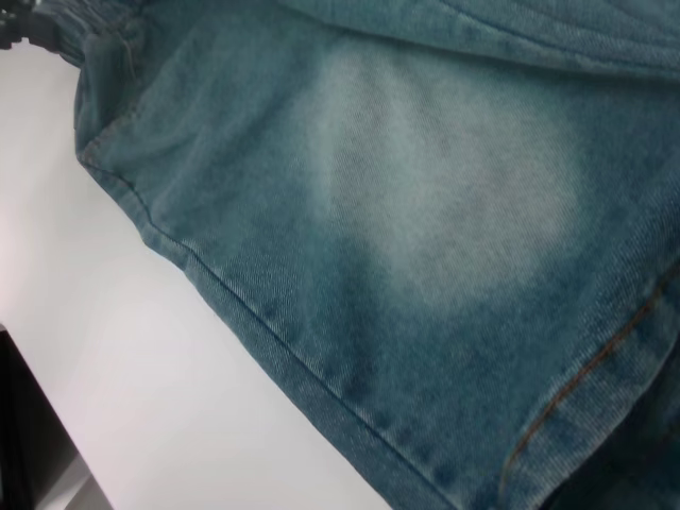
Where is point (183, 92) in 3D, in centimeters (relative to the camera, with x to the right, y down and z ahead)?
(-10.9, -10.9, 42.9)

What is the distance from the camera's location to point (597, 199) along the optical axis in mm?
233

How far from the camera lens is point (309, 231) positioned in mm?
311

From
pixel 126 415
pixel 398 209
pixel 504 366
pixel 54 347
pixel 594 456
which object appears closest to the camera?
pixel 594 456

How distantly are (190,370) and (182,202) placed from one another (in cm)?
10.7

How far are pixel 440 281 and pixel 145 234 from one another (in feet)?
0.674

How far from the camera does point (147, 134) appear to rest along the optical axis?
43.3 centimetres

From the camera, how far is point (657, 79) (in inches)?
9.27

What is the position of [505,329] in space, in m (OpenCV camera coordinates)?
(0.057, 0.026, 0.233)

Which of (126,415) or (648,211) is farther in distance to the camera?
(126,415)

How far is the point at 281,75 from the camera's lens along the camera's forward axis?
37.7 centimetres

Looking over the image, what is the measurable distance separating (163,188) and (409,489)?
24.8 cm

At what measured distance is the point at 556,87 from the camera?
26.3 centimetres

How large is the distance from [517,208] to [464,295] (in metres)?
0.040

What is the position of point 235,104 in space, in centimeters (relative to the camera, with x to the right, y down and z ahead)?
(-6.7, -9.2, 39.0)

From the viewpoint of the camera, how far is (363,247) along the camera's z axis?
0.943 ft

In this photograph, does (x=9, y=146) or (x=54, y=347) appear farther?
(x=9, y=146)

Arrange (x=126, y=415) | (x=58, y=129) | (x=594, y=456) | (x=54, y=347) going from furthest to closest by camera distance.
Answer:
(x=58, y=129) > (x=54, y=347) > (x=126, y=415) > (x=594, y=456)

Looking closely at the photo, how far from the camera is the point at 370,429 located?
0.813ft

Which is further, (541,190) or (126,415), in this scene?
(126,415)

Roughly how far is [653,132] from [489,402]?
112mm

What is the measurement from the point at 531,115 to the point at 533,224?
0.166 ft

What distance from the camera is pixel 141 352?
1.149 feet
